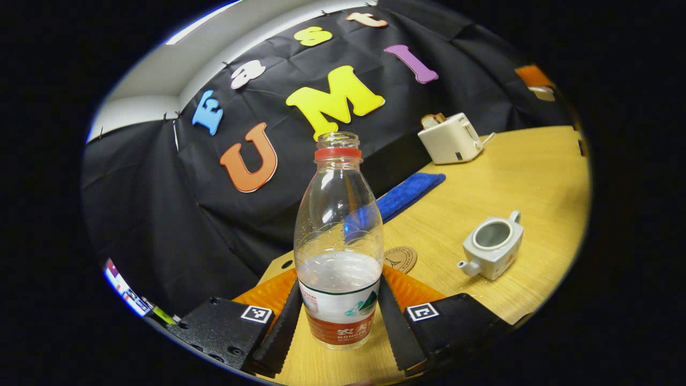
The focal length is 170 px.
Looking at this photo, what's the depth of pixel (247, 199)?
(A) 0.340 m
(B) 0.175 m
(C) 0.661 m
C
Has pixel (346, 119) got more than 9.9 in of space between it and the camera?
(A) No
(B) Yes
B
